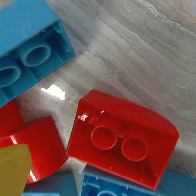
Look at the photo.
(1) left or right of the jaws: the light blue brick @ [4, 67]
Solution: left
